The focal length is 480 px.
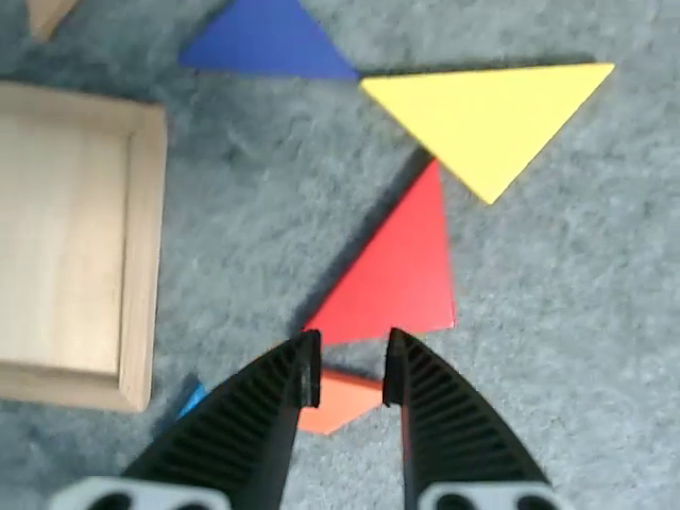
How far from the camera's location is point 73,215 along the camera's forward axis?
188mm

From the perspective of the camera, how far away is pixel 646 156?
0.197 metres

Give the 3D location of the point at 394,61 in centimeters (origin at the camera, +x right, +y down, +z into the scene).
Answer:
(1.6, -7.5, 18.5)

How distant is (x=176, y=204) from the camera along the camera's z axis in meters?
0.191

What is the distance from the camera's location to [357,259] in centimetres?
19.1

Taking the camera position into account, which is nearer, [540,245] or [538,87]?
[538,87]

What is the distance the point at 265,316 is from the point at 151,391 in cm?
5.9

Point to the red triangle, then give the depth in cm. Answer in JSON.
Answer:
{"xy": [393, 275], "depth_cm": 19.1}

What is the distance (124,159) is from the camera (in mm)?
185

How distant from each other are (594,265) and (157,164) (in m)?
0.181

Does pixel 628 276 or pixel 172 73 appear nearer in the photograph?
pixel 172 73

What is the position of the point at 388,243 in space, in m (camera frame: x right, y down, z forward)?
(0.014, -0.005, 0.189)

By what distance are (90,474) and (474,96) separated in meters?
0.227

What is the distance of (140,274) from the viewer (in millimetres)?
187

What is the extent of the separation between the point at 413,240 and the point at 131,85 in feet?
0.403

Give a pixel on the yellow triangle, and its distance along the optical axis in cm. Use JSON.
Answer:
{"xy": [494, 105], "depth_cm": 18.1}

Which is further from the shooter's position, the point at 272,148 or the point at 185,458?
the point at 272,148

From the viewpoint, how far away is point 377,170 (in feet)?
0.633

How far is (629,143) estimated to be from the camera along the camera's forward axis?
0.196 m
